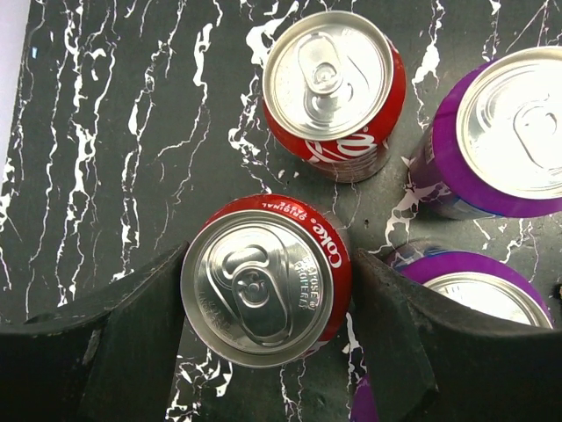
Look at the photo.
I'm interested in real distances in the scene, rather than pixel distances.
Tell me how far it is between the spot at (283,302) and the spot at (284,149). 16.8 centimeters.
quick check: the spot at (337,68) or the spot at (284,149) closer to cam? The spot at (337,68).
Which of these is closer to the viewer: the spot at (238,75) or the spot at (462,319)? The spot at (462,319).
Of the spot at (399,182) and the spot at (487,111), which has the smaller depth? The spot at (487,111).
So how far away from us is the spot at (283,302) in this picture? 11.6 centimeters.
